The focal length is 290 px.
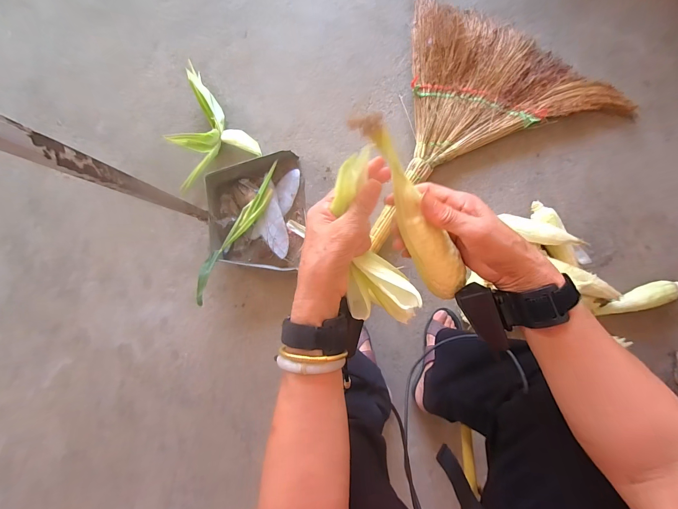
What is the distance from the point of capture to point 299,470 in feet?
0.813

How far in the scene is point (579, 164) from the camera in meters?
0.715

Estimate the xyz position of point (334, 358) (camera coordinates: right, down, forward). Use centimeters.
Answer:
(-0.4, 9.6, 26.9)

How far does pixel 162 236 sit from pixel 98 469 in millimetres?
661

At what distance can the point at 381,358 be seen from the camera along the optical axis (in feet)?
2.498

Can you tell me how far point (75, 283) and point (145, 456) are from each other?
0.518m

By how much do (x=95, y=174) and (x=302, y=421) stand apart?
30.3cm

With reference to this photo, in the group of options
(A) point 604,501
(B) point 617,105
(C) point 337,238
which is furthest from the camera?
(B) point 617,105

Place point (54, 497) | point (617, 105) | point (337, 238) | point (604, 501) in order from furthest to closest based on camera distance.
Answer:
point (54, 497) → point (617, 105) → point (604, 501) → point (337, 238)

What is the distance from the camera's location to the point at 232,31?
0.809 metres

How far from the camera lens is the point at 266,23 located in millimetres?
802

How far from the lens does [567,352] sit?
27.1cm

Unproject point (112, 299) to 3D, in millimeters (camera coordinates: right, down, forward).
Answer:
(-646, 129, 838)

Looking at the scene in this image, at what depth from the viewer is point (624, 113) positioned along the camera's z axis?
0.696 meters

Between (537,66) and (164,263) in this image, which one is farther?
(164,263)

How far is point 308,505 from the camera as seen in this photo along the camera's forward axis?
24.6 cm

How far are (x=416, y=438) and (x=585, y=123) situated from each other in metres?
0.878

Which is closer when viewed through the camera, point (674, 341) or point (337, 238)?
point (337, 238)

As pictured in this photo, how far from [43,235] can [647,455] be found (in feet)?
4.370

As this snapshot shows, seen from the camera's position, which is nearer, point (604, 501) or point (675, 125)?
point (604, 501)

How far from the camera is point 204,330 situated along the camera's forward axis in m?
0.820

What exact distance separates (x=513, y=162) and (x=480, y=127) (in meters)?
0.125

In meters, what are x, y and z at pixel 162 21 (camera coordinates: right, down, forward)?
(-0.492, -0.647, 0.816)
